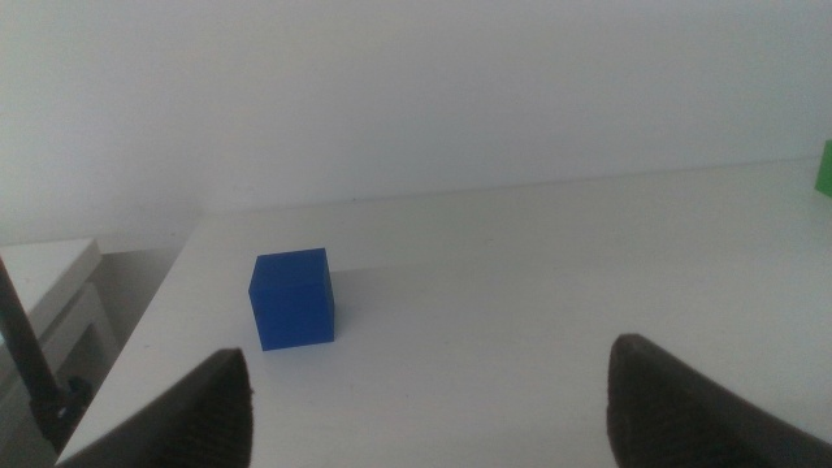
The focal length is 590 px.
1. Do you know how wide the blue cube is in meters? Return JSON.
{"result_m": 0.053}
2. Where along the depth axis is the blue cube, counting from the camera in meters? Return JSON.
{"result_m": 0.401}
